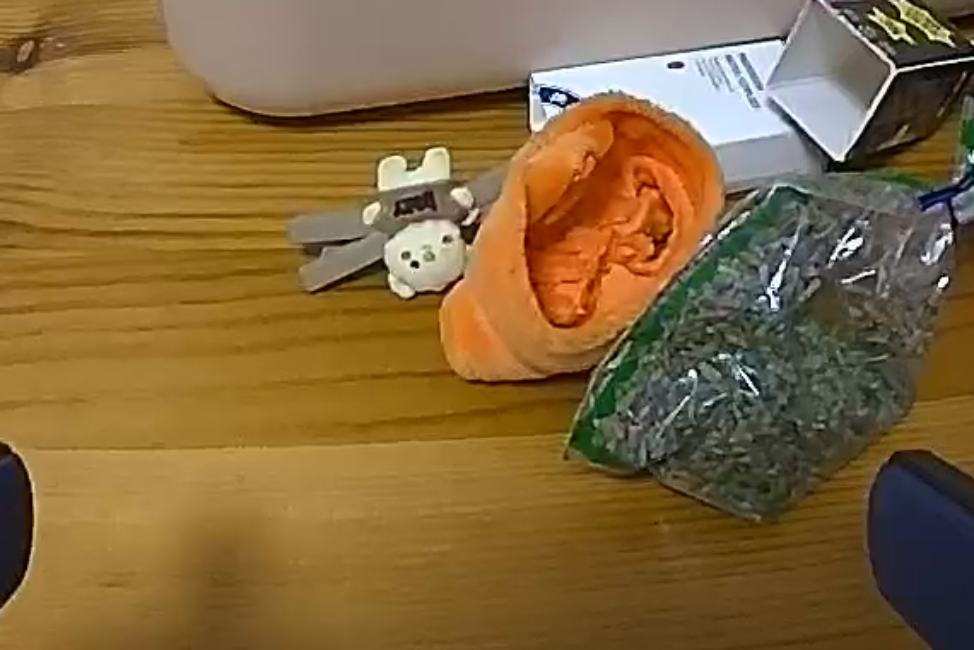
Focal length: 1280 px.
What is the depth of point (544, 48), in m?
0.272
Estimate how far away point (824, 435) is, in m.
0.205
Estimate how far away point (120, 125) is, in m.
0.290
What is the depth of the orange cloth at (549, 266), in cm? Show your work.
True size ≈ 6.0 cm
Edges: (459, 374), (675, 118)
Size in the image = √((675 - 459)² + (374 - 118)²) = 335 px
Depth = focal length · true size / size in the image = 1280 · 6.0 / 335 = 22.9 cm
